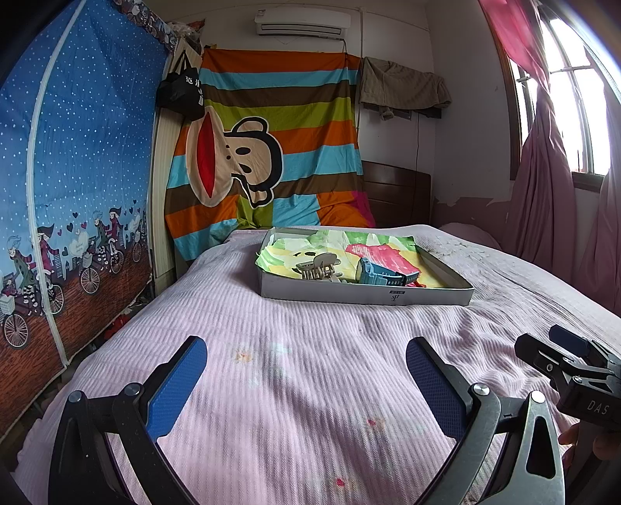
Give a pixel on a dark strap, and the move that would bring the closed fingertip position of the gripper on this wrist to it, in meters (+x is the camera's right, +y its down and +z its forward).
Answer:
(382, 275), offset (0.109, -0.029, 0.200)

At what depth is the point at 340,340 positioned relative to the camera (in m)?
0.238

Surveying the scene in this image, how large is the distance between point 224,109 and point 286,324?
5.427 feet

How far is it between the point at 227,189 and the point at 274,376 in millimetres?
1295

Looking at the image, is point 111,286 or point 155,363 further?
point 111,286

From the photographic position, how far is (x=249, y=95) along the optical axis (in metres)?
1.338

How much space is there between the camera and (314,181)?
1.468 m

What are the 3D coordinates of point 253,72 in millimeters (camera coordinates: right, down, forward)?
(-395, -1458, 1276)

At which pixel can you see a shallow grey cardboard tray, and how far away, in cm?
(365,296), 30.6 cm

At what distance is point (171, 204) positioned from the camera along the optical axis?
122.0cm

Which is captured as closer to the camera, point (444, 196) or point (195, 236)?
point (195, 236)

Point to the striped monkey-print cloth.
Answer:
(272,155)

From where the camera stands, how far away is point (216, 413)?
5.02 inches

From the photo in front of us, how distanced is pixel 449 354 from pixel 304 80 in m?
1.935

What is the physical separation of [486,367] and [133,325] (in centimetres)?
37.6

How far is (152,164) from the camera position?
1.002 meters

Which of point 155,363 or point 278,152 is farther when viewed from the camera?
point 278,152

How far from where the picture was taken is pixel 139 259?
3.087ft

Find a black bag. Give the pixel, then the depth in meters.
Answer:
(183,93), 0.836 meters

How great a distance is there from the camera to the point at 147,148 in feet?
2.785

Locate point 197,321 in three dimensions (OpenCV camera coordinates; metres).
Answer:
(-0.101, 0.047, 0.202)

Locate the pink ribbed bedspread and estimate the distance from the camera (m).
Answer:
[295,389], 0.164 m
